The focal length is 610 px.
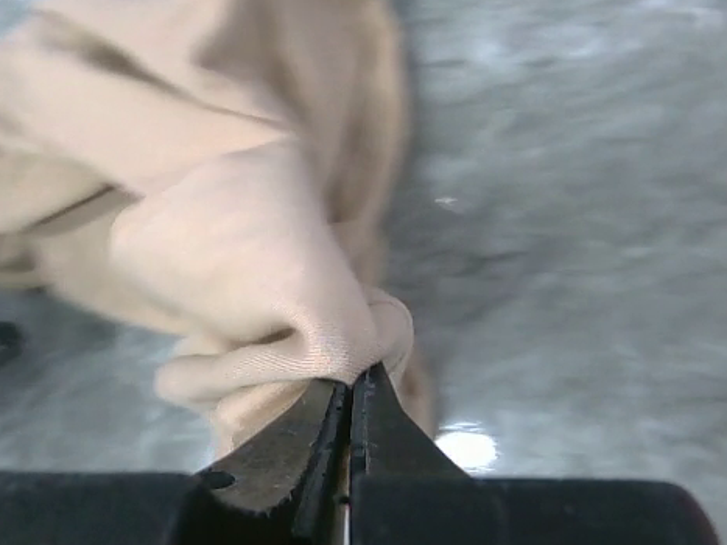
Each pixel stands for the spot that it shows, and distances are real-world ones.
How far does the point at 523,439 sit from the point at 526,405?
0.051 ft

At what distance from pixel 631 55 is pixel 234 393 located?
212 millimetres

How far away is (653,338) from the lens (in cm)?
24.9

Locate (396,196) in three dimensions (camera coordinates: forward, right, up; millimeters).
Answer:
(289, 15, 35)

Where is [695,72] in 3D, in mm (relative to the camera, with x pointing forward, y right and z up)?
(244, 133, 80)

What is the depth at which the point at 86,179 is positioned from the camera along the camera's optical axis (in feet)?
0.939

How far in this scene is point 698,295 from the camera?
0.797ft

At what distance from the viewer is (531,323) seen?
0.267m

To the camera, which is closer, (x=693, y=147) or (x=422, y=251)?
(x=693, y=147)

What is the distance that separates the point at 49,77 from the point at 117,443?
7.97 inches

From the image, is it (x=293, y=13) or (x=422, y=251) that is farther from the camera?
(x=422, y=251)

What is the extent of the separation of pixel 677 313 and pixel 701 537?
0.242 metres

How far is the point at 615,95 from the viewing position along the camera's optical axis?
254 mm

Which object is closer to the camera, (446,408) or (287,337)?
(287,337)

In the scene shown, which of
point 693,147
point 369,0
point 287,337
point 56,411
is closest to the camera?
point 287,337

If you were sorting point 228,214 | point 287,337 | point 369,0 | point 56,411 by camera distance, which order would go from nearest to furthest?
point 287,337 → point 228,214 → point 369,0 → point 56,411

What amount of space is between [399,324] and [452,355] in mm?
133

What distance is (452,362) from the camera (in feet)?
0.918

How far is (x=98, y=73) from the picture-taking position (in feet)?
0.800

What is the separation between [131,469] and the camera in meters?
0.348

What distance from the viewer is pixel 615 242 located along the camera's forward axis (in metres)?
0.254

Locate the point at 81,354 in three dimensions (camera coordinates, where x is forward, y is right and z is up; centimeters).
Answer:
(36.0, -16.6, -4.8)

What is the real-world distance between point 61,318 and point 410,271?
0.715 ft
